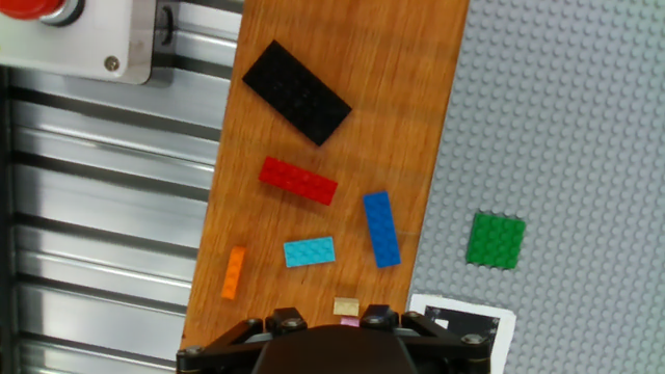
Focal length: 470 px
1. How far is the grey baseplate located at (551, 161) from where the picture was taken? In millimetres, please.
Roughly 301 millimetres from the viewpoint.
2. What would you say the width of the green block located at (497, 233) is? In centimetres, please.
3.2 centimetres wide.
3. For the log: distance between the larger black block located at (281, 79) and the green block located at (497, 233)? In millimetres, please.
Roughly 169 millimetres.
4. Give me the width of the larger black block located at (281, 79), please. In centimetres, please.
3.1 centimetres, roughly.
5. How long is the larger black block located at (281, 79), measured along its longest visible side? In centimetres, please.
That's around 6.3 centimetres.
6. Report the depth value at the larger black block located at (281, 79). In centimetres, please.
I'd estimate 28.9 centimetres.
